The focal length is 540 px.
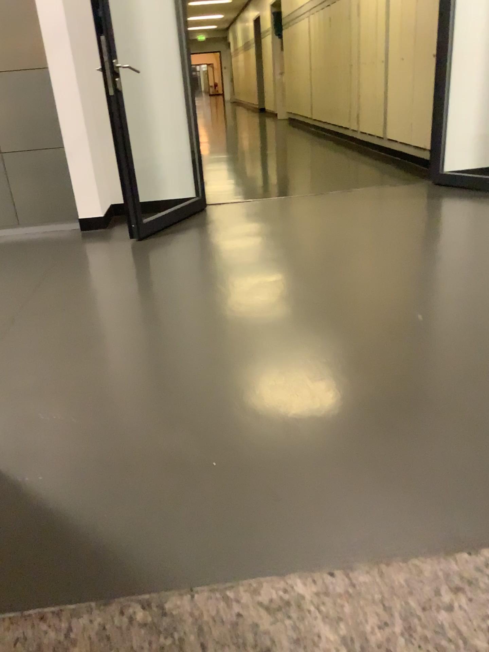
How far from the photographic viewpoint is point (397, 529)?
1184 mm

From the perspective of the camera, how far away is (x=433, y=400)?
1643mm

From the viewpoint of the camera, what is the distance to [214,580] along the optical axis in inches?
42.9

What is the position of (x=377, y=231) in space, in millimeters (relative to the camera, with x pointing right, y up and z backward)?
(839, 547, -3383)

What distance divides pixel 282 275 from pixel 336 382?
3.59ft

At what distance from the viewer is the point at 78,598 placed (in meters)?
1.09

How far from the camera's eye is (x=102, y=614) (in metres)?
1.04

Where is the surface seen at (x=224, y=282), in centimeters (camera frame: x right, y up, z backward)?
(-10, 18, -272)

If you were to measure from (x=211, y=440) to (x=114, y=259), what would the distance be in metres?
1.94

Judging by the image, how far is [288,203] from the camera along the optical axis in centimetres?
424

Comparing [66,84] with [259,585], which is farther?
[66,84]

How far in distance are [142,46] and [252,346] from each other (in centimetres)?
284

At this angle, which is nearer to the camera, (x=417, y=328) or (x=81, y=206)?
(x=417, y=328)

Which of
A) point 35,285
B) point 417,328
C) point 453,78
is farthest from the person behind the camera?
point 453,78

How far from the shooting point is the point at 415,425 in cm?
153

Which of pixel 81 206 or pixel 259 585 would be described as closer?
pixel 259 585

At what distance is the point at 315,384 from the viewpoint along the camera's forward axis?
177 centimetres

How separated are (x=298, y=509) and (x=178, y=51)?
11.8 feet

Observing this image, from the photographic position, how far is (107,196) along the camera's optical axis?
13.1ft

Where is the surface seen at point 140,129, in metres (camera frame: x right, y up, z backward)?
(-0.78, 1.43, -4.09)

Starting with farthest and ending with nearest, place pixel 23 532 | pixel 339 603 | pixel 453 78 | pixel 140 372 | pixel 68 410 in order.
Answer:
pixel 453 78
pixel 140 372
pixel 68 410
pixel 23 532
pixel 339 603

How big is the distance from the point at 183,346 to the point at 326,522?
3.40 ft

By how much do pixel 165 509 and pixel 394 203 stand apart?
3.30m
